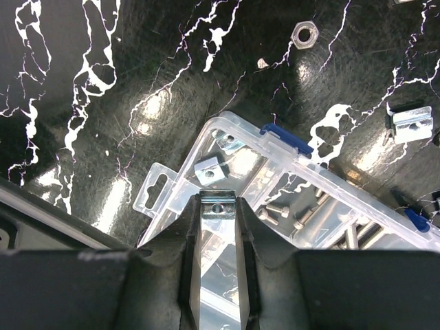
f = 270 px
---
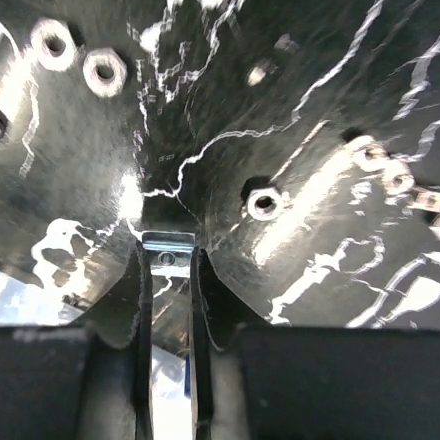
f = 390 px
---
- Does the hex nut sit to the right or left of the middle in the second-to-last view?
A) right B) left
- A)
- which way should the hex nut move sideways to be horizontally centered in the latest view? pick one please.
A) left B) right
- B)
